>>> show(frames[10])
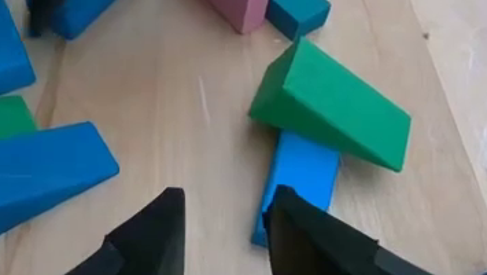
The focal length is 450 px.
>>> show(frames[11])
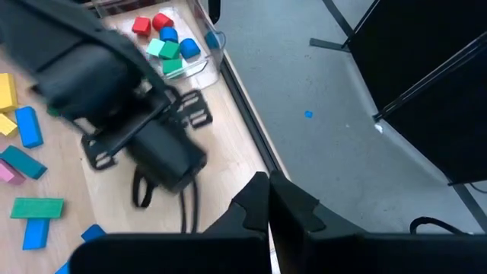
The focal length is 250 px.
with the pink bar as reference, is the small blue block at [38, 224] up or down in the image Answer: down
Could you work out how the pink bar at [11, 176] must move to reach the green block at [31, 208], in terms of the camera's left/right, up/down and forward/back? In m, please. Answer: right by 0.049 m, down by 0.046 m, back by 0.019 m
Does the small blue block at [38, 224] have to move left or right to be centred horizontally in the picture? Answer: right
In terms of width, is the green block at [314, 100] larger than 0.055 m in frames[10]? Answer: no
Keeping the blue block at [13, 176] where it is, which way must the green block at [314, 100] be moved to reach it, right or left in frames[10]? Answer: left
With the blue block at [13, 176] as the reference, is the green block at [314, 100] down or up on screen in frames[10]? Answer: up
